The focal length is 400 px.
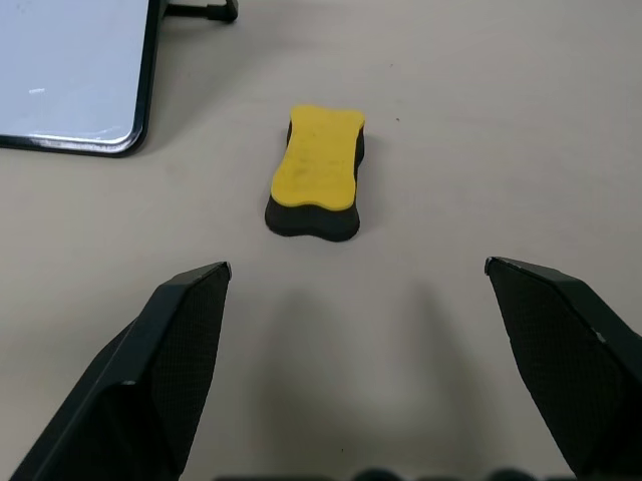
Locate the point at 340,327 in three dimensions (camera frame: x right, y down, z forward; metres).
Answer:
(0.008, 0.029, 0.133)

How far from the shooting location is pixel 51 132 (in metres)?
0.17

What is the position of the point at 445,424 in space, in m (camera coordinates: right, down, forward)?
(0.038, 0.055, 0.116)

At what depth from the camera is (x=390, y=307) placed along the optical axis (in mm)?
139

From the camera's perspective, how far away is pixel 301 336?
13.0 cm

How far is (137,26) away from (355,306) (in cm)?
15.6

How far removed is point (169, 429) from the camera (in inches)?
2.57

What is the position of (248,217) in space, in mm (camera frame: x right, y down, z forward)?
(-27, -9, 159)

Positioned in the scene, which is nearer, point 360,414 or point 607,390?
point 607,390

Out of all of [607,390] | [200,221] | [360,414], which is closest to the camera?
[607,390]

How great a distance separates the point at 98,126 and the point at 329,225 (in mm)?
110

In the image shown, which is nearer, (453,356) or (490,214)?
(453,356)

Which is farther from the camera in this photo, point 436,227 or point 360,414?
point 436,227

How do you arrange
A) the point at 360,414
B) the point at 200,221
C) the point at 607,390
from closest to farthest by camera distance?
the point at 607,390, the point at 360,414, the point at 200,221

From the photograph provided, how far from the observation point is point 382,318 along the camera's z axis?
0.14 meters

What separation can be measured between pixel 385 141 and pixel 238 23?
125mm

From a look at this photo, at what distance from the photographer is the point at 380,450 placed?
11.4cm

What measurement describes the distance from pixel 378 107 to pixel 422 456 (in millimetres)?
161

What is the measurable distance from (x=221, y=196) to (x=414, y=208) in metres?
0.08

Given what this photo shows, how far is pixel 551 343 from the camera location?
2.98 inches

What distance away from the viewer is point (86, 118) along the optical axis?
17.0cm

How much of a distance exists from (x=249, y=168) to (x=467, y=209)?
9.7 cm

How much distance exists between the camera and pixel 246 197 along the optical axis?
0.17 meters
